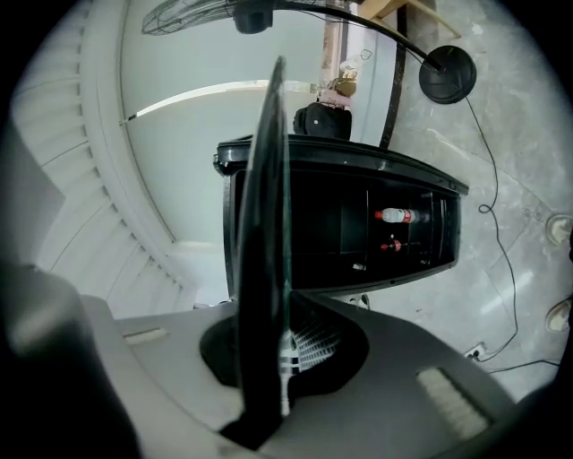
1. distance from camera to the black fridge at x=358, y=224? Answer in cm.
63.4cm
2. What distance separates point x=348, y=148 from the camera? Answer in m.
0.287m
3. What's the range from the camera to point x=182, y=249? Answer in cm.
166.5cm
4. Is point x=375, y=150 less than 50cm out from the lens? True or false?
True
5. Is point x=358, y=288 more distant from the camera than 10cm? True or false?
True
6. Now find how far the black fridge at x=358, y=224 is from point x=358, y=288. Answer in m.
0.369m
